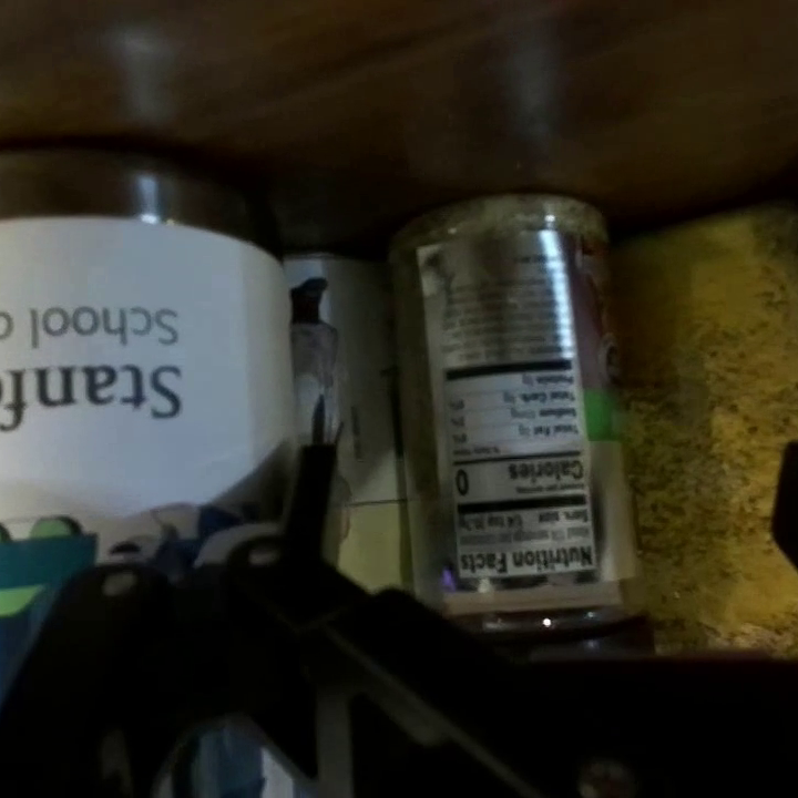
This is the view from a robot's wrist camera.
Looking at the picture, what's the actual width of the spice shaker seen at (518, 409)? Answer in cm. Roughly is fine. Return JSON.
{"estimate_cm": 5}

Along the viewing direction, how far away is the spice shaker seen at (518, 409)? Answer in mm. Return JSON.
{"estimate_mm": 178}

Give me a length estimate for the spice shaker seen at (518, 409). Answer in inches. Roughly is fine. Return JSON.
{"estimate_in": 4}

